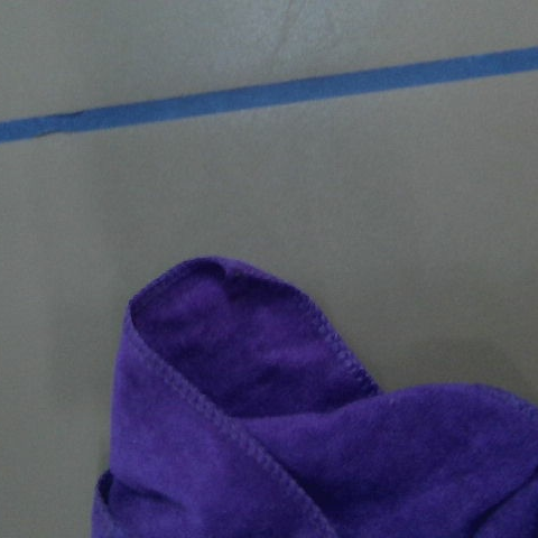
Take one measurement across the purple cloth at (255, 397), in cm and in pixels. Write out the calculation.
Actual size: about 14.7 cm
Edges: (113, 397), (516, 397)
Size in the image = 516 - 113 = 403 px
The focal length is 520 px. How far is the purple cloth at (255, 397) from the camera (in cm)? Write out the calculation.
Depth = focal length * actual size / size in the image = 520 * 14.7 / 403 = 19.0 cm
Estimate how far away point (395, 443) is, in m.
0.19
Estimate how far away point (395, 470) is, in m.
0.19
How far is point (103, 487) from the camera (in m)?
0.20
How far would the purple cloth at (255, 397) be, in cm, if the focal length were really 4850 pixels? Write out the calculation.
Depth = focal length * actual size / size in the image = 4850 * 14.7 / 403 = 176.9 cm
